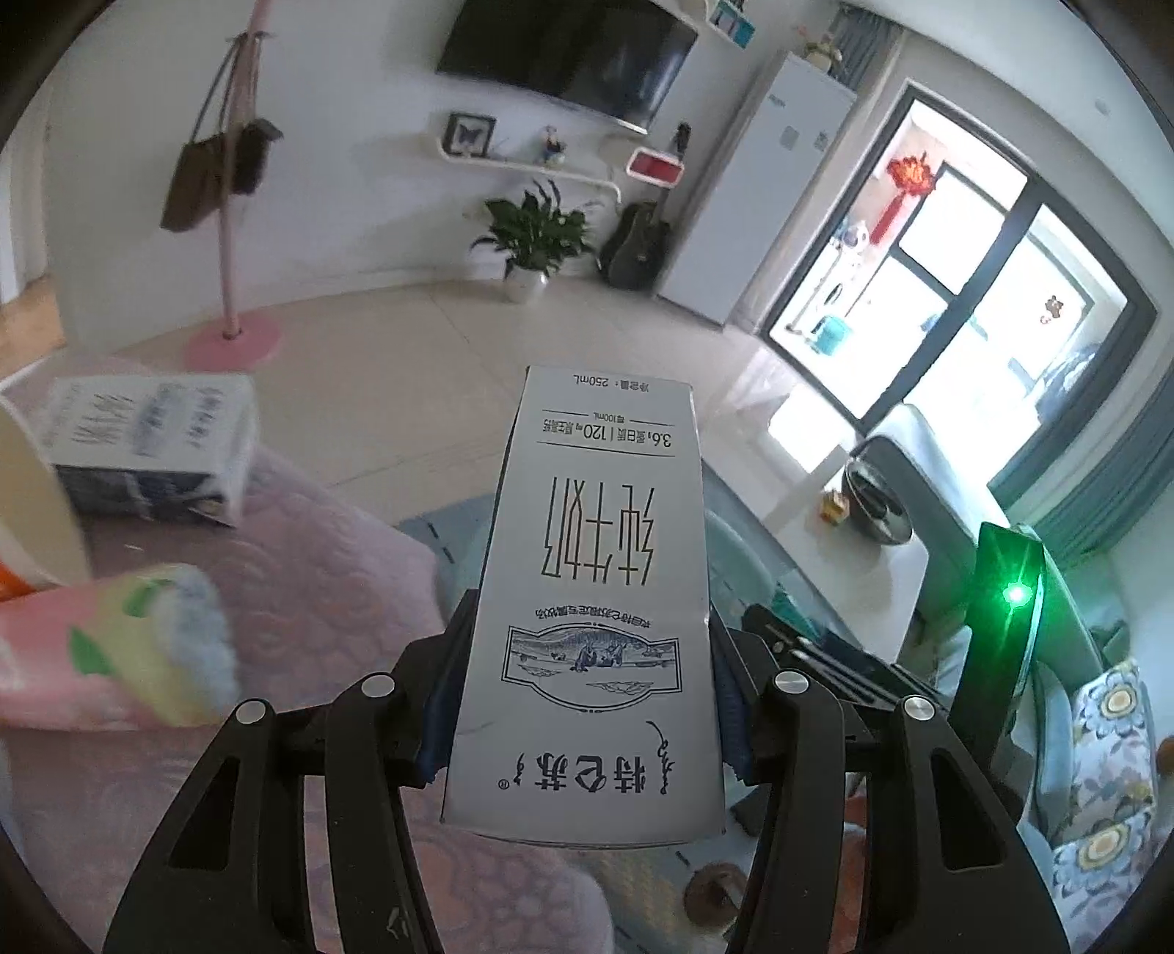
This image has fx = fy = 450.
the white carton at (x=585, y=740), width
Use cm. 5.3 cm.
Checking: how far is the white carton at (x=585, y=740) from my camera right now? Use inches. 3.2 in.
